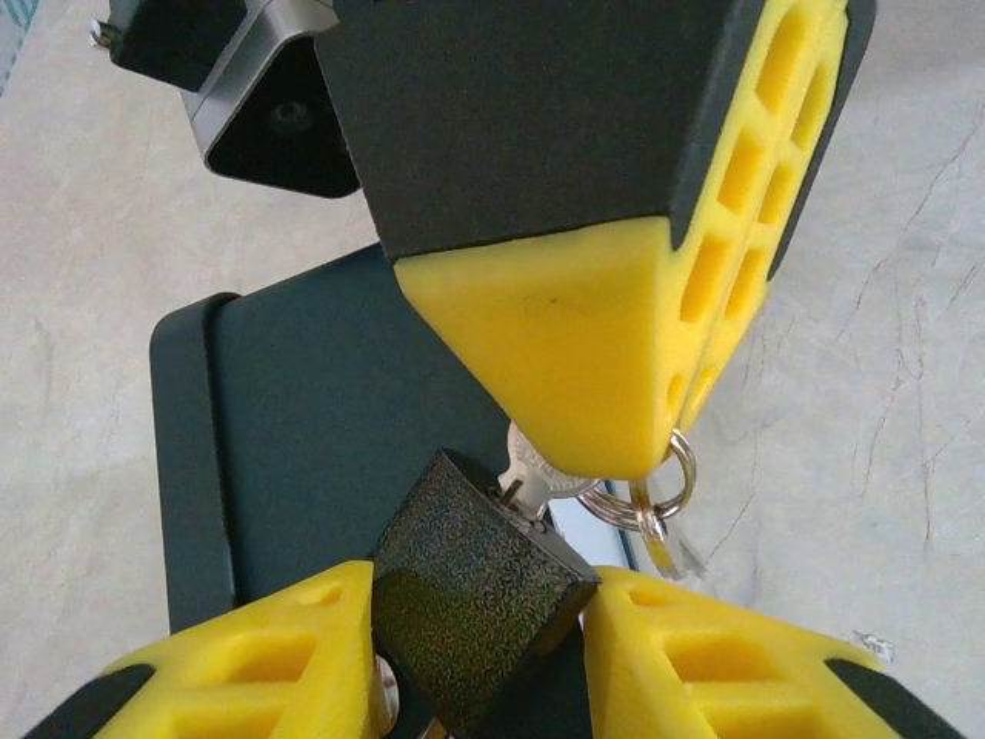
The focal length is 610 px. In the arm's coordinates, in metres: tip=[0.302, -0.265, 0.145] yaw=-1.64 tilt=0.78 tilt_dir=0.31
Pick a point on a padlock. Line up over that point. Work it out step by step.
Padlock: pixel (470, 555)
Going straight down, the gripper lands at: (488, 600)
Gap right in the picture ≈ 0.001 m
Gap up in the picture ≈ 0.007 m
Picture right, in the arm's axes = (cos(yaw), sin(yaw)) = (cos(-1.64), sin(-1.64)) = (-0.069, -0.998)
Picture up, in the arm's axes = (-sin(yaw), cos(yaw)) = (0.998, -0.069)
Move = gap right × picture right + gap up × picture up = 0.001 × (-0.069, -0.998) + 0.007 × (0.998, -0.069) = (0.007, -0.001) m
Target = tip + move = (0.302, -0.265) + (0.007, -0.001) = (0.309, -0.266) m
Distance to move = √(0.007² + (-0.001)²) = 0.007 m
Lined up before the move (within 0.02 m)? 0.007 < 0.02, so yes
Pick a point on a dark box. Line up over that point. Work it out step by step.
Dark box: pixel (293, 447)
Going straight down, the gripper lands at: (488, 600)
Gap right in the picture ≈ -0.041 m
Gap up in the picture ≈ 0.026 m
Picture right, in the arm's axes = (cos(yaw), sin(yaw)) = (cos(-1.64), sin(-1.64)) = (-0.069, -0.998)
Picture up, in the arm's axes = (-sin(yaw), cos(yaw)) = (0.998, -0.069)
Move = gap right × picture right + gap up × picture up = -0.041 × (-0.069, -0.998) + 0.026 × (0.998, -0.069) = (0.029, 0.039) m
Target = tip + move = (0.302, -0.265) + (0.029, 0.039) = (0.331, -0.226) m
Distance to move = √(0.029² + 0.039²) = 0.049 m
Lined up before the move (within 0.02 m)? 0.049 ≥ 0.02, so no
